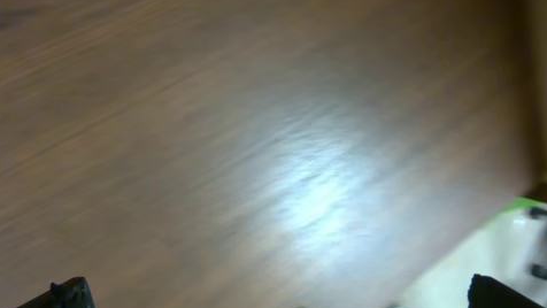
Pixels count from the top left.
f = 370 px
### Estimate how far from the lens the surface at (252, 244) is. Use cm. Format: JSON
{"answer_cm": 31.7}

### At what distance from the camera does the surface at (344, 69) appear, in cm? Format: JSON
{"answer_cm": 31.8}

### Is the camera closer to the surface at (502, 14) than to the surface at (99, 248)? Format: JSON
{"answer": false}

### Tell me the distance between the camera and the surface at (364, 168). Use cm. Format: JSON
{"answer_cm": 34.9}

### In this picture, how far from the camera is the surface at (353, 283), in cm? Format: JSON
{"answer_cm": 37.3}

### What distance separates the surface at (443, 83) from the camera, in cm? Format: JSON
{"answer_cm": 36.6}

